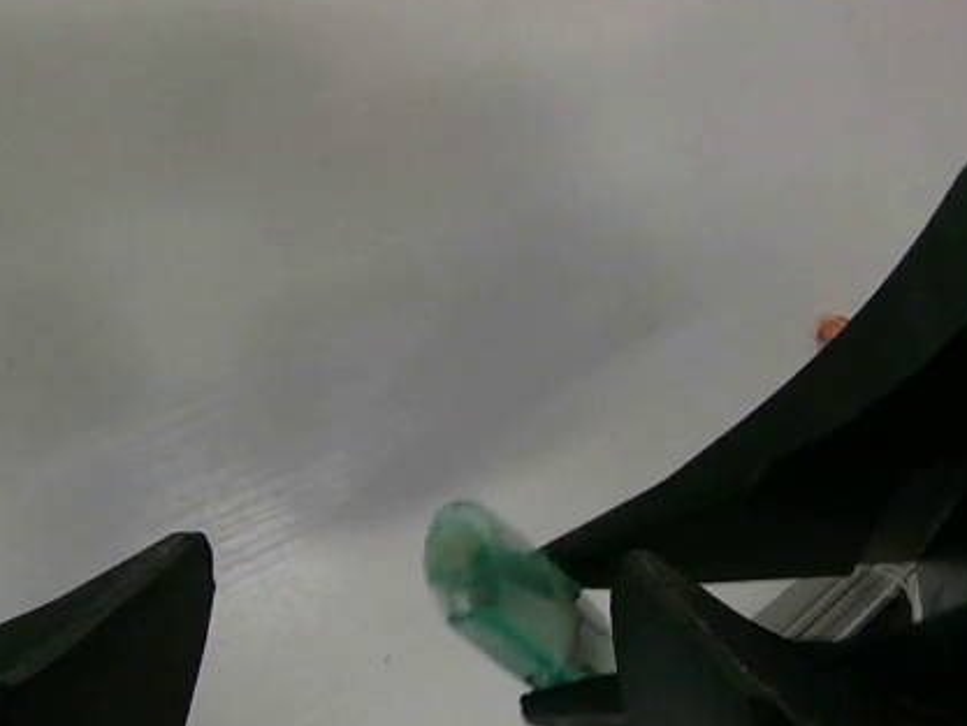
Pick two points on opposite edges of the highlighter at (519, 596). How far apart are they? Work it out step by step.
True size ≈ 2.1 cm
Opposite edges: (476, 647), (550, 561)
Apparent size = √((550 − 476)² + (647 − 561)²) = 113 px
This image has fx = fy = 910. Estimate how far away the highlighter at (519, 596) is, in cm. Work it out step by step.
Depth = focal length × true size / apparent size = 910 × 2.1 / 113 = 16.9 cm
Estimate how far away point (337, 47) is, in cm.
27.5
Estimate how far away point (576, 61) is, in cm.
34.0
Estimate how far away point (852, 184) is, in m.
0.487
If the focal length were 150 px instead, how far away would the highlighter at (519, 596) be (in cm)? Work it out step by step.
Depth = focal length × true size / apparent size = 150 × 2.1 / 113 = 2.8 cm
